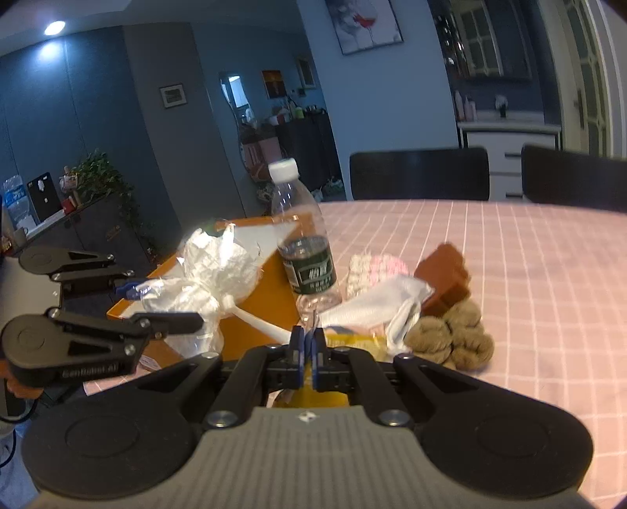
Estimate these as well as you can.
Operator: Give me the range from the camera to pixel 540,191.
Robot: Somewhere near 0.601 m.
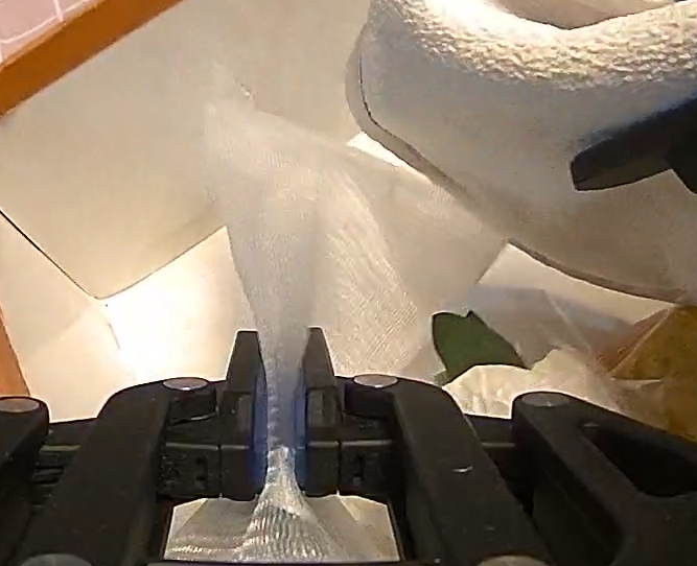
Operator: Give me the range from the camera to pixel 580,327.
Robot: Somewhere near 0.240 m.
